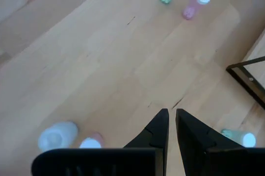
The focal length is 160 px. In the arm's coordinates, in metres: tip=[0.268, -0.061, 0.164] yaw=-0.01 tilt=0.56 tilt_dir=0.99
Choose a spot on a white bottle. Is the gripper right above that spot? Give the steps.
White bottle: pixel (58, 135)
Spot straight below the gripper: (130, 112)
Offset right in the image ~ -0.096 m
Offset up in the image ~ -0.026 m
Image right, in the arm's axes = (cos(yaw), sin(yaw)) = (cos(-0.01), sin(-0.01)) = (1.000, -0.010)
Image up, in the arm's axes = (-sin(yaw), cos(yaw)) = (0.010, 1.000)
Move = offset right * image right + offset up * image up = -0.096 * (1.000, -0.010) + (-0.026) * (0.010, 1.000) = (-0.096, -0.025) m
New position = tip + move = (0.268, -0.061) + (-0.096, -0.025) = (0.172, -0.086) m
Distance to move = sqrt((-0.096)**2 + (-0.025)**2) = 0.099 m
Lined up (within 0.02 m)? 0.099 >= 0.02, so no
